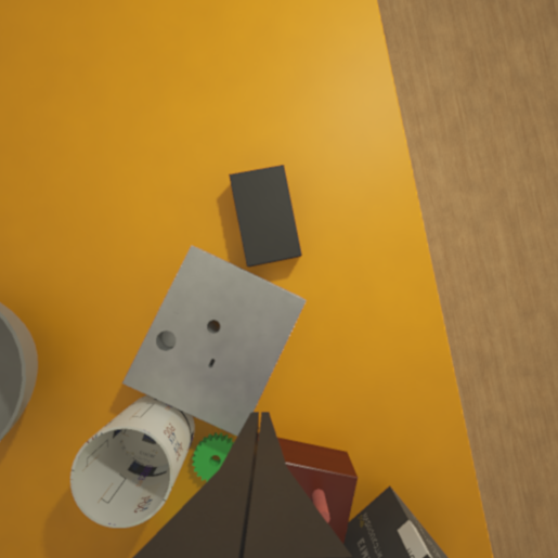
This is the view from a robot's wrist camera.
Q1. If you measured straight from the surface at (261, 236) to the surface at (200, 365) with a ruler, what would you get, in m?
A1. Approximately 0.132 m.

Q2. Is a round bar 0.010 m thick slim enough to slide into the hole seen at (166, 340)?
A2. Yes.

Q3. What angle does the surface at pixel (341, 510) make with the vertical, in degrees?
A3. Approximately 90 degrees.

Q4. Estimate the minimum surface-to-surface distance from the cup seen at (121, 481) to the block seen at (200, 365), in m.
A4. Approximately 0.006 m.

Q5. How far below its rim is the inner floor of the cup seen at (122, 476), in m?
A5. Approximately 0.070 m.

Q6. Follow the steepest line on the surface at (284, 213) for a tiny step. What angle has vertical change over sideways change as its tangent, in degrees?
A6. Approximately 0 degrees.

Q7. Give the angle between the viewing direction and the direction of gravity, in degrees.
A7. Approximately 1 degree.

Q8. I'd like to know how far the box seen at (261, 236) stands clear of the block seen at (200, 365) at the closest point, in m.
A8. Approximately 0.004 m.

